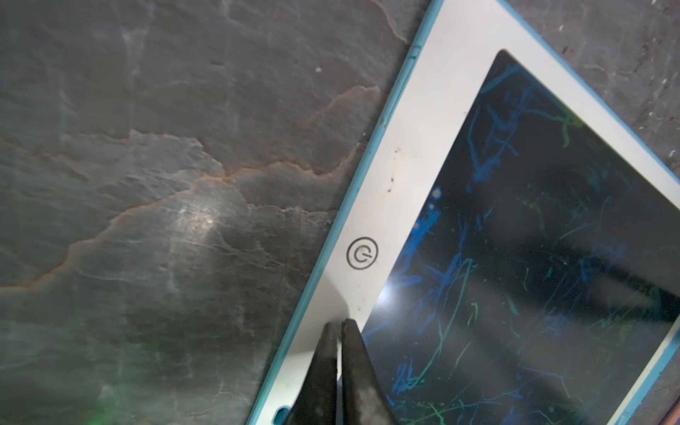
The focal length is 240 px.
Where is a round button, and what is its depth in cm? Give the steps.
Location: (362, 251)
Edges: (347, 260), (377, 245)
Apparent span = √((377 - 347)² + (260 - 245)²) = 34 px
True span ≈ 1.3 cm
Distance from the camera = focal length · true span / apparent span = 240 · 1.3 / 34 = 9.2 cm
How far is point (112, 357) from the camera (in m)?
0.082
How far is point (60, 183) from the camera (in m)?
0.068
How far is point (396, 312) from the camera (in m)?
0.103
